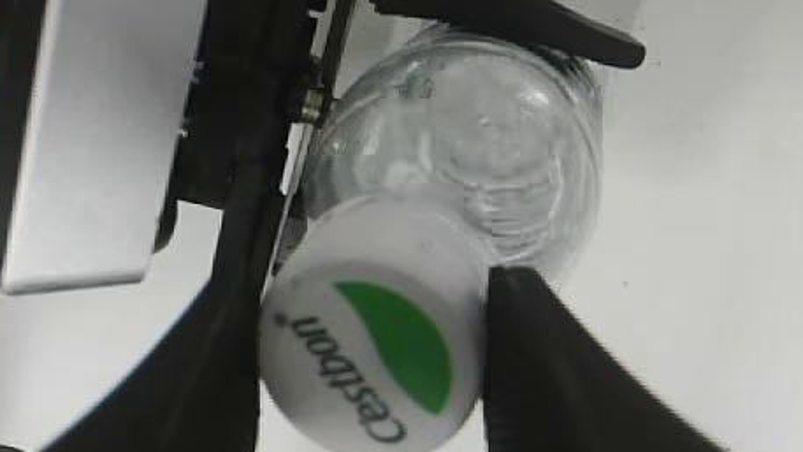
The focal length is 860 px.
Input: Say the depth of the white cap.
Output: I'd say 11.5 centimeters.
